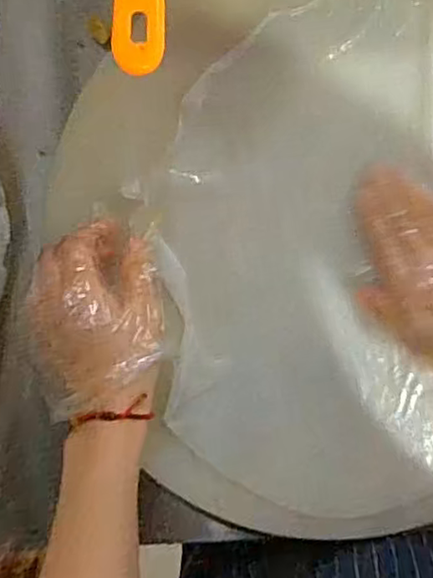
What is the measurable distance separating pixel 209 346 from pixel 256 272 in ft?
0.216

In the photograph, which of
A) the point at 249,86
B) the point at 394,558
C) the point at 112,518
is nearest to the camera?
the point at 112,518

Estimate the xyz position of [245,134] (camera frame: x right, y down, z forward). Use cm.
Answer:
(2.2, -12.0, 44.0)

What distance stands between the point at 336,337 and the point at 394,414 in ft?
0.256

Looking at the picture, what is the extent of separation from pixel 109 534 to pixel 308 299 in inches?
7.68

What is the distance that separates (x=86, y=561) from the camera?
383 millimetres

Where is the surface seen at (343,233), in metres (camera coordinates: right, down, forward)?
(0.100, -0.044, 0.455)

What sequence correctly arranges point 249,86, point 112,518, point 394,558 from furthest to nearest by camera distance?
point 394,558, point 249,86, point 112,518

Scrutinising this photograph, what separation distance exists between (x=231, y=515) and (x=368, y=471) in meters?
0.109

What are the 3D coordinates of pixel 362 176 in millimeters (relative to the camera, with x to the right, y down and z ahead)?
(114, -87, 440)

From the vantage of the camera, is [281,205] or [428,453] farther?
[428,453]

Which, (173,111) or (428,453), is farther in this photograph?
(428,453)

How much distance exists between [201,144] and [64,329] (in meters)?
0.157

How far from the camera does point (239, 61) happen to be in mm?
428

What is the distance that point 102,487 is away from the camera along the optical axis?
0.394 metres

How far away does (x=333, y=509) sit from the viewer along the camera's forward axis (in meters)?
0.509

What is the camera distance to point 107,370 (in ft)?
1.328

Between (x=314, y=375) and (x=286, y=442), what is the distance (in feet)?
0.180

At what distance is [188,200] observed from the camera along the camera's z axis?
44.9 centimetres

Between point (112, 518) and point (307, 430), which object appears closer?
point (112, 518)

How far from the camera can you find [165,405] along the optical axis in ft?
1.589

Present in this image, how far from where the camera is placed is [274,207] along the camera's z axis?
1.485ft

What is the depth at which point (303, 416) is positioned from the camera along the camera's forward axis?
1.622 feet
